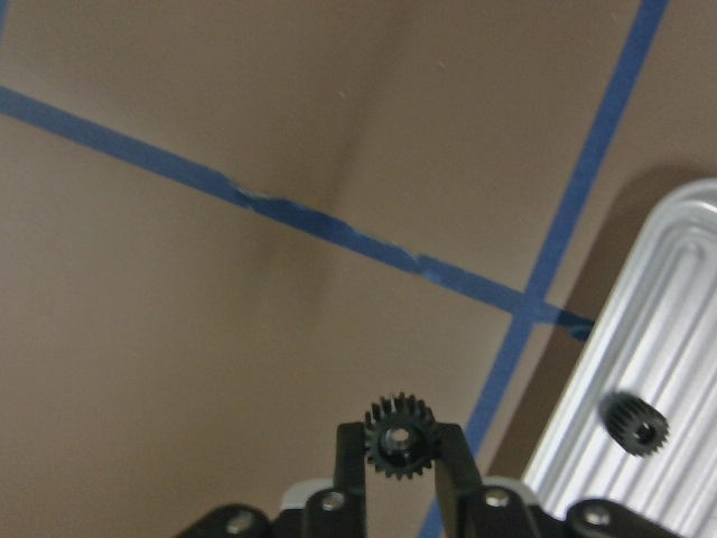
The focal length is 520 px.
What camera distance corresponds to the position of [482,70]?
0.209 metres

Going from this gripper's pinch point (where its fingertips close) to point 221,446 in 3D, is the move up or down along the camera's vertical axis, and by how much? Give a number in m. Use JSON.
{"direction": "down", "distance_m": 0.022}

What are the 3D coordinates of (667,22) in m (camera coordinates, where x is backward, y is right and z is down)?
(-0.212, 0.124, -0.100)

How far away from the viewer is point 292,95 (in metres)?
0.209

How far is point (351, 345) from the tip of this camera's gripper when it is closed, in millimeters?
74

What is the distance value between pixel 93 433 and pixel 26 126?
13.6 centimetres

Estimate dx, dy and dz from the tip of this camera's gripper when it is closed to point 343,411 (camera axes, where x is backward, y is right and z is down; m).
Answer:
(-0.073, -0.021, 0.006)

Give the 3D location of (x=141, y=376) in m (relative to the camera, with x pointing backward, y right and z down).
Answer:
(-0.229, -0.099, 0.049)

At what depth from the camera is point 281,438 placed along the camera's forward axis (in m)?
0.235

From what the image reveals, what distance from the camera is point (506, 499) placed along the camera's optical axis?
112 millimetres

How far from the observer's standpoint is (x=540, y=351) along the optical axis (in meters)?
0.232

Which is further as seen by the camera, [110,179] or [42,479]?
[42,479]

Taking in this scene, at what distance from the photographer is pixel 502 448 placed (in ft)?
0.780

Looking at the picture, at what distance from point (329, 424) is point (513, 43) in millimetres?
180

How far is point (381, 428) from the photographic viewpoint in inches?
5.73

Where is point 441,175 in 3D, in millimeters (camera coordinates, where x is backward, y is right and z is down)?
(-217, 32, -38)

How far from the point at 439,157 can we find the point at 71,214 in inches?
6.14

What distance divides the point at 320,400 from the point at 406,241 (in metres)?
0.081

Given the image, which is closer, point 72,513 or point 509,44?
point 509,44

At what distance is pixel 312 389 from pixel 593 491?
139 millimetres

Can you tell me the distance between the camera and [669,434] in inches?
9.25

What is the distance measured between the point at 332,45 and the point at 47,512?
246 mm

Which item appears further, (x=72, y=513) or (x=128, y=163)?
(x=72, y=513)

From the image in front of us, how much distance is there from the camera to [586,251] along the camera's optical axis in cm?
22.6

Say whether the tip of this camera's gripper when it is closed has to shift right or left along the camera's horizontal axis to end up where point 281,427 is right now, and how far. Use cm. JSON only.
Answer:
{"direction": "left", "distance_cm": 4.8}
